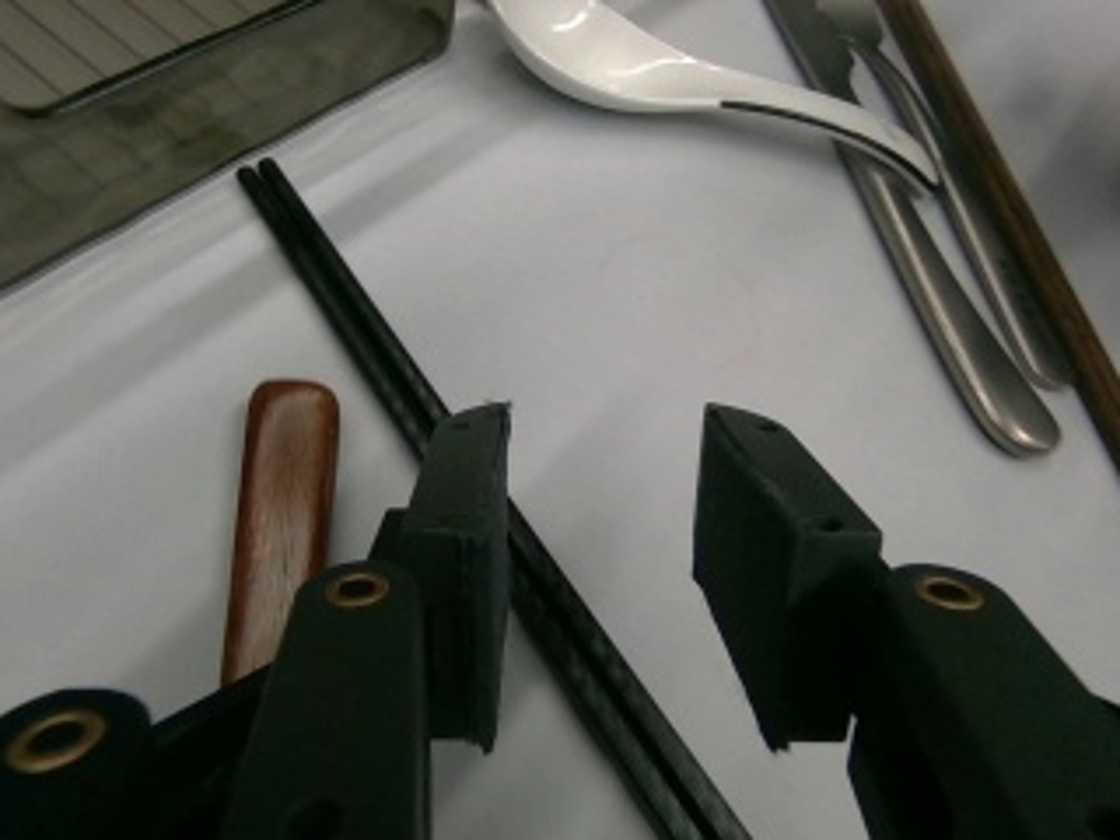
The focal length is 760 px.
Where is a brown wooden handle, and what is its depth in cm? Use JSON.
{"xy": [288, 463], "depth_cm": 13.0}
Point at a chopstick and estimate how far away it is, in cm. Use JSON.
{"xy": [680, 799], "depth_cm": 12.3}
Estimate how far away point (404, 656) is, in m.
0.06
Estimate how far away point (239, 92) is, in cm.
15.4
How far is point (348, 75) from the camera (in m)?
0.18
